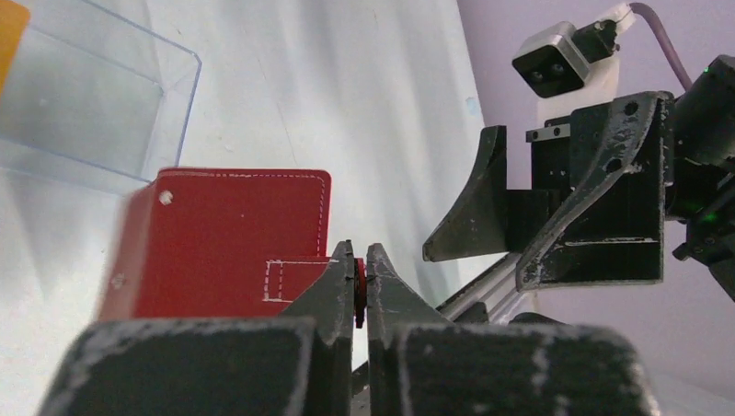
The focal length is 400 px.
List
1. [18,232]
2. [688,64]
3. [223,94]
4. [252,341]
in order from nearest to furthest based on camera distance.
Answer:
[252,341] → [18,232] → [223,94] → [688,64]

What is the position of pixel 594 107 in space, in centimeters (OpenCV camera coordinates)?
(13.8, -6.1, 23.8)

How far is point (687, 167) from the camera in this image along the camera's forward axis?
10.32 inches

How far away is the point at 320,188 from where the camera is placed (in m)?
0.18

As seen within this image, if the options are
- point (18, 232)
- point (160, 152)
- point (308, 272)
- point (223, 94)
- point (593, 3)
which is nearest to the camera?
point (308, 272)

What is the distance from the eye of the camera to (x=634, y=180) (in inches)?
8.14

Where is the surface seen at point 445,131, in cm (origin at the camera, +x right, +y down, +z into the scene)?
(12.0, -11.8, 60.6)

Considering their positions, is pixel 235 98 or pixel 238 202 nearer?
pixel 238 202

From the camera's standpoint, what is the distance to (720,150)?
0.25m

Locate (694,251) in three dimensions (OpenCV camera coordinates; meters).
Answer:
(0.231, 0.031, 0.276)

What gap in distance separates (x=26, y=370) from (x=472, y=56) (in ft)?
2.45

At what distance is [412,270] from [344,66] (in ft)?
0.86

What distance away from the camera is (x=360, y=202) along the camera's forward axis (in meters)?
0.45

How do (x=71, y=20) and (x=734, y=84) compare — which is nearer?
(x=734, y=84)

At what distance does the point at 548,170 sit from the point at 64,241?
327 mm

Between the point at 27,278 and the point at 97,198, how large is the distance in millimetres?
61

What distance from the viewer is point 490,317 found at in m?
0.62

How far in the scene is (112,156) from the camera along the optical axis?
0.28 m

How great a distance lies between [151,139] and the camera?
295mm

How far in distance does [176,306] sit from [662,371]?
78.0 cm

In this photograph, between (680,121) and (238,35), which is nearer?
(680,121)

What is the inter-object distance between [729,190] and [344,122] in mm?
337

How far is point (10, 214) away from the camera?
0.763ft
